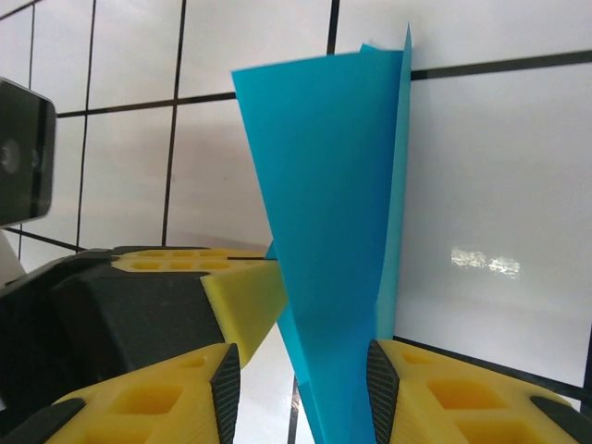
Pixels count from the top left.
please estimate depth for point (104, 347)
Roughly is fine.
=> about 4 in
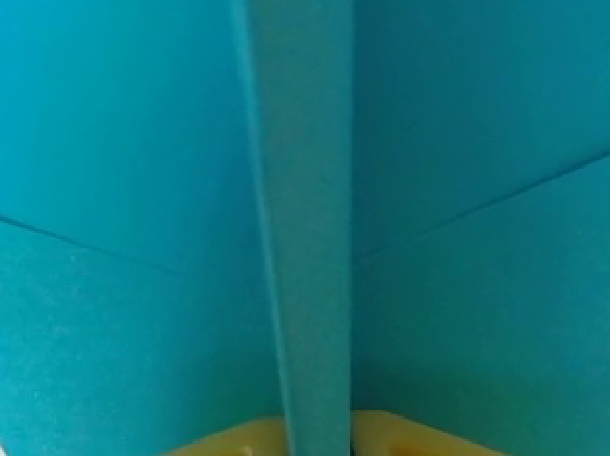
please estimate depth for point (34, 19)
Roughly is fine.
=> about 4 in
